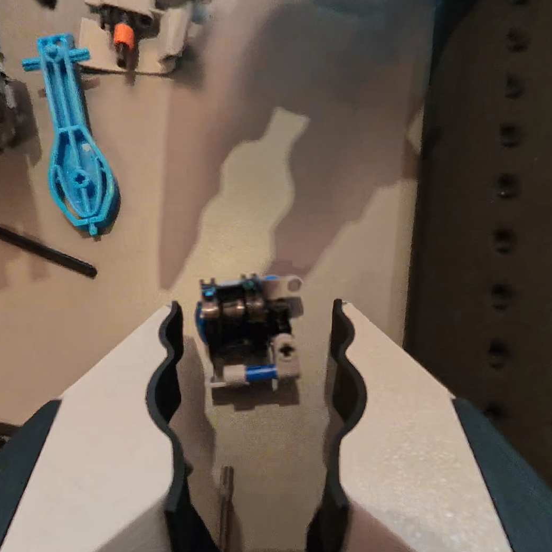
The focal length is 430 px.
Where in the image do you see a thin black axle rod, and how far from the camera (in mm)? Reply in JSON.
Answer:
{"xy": [41, 250], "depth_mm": 172}

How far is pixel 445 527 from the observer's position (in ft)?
0.200

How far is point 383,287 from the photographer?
0.588ft

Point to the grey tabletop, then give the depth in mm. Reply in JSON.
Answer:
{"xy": [273, 183], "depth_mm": 193}

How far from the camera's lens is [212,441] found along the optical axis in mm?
154

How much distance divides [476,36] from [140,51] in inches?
5.60

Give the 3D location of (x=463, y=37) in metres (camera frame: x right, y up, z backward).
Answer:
(0.075, 0.093, -0.198)

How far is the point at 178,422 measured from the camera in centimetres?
15.6

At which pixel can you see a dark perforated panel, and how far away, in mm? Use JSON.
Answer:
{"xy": [547, 227], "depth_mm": 168}

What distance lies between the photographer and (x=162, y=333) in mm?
112

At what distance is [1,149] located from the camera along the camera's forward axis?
19.1 centimetres

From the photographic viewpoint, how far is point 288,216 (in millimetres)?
188

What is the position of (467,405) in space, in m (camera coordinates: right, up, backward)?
(0.040, -0.028, -0.088)

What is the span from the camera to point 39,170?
0.621 feet
